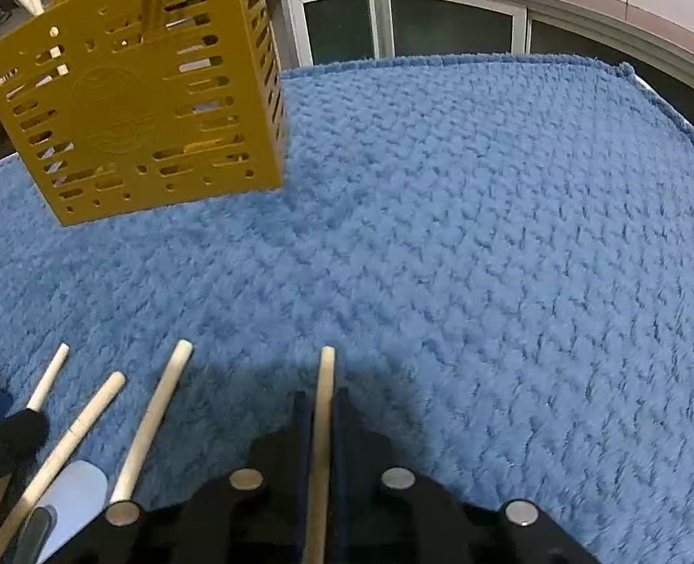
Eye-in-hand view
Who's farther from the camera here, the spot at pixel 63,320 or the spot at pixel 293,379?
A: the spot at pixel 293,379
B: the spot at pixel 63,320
B
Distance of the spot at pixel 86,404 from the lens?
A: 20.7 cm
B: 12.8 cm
B
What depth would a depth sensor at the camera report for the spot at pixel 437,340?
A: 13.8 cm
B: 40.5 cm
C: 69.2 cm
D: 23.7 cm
A
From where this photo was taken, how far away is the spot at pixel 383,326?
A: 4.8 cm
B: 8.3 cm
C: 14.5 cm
C
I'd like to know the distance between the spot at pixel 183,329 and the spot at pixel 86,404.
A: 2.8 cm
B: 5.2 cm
B
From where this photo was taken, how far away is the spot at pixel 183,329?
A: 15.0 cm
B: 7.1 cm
A
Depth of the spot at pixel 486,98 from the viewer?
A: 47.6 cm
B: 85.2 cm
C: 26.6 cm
C
